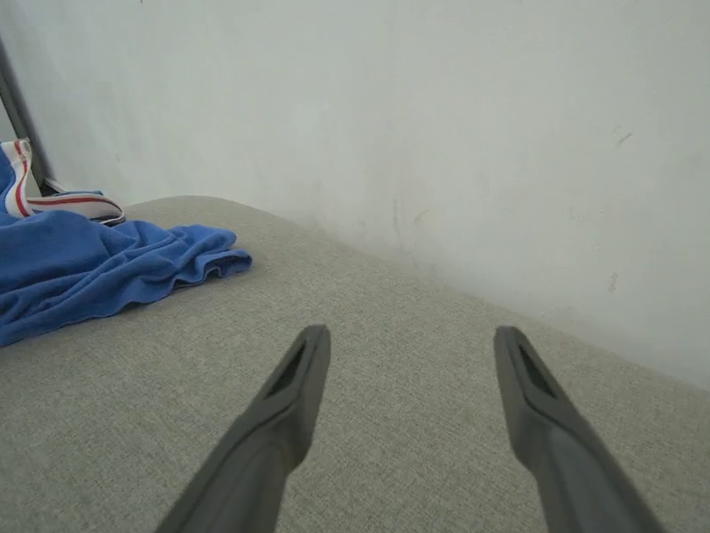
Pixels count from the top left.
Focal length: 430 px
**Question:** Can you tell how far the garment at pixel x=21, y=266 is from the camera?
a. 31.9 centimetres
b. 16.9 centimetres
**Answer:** a

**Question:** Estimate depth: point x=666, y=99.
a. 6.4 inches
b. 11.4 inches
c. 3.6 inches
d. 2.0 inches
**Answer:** b

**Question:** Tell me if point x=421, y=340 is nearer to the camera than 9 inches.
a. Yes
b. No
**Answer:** b

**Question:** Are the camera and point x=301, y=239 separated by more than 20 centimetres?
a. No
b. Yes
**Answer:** b

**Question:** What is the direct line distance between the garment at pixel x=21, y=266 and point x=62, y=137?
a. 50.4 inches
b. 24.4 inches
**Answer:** a

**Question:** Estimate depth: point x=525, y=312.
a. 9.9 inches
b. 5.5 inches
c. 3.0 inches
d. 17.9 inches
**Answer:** d

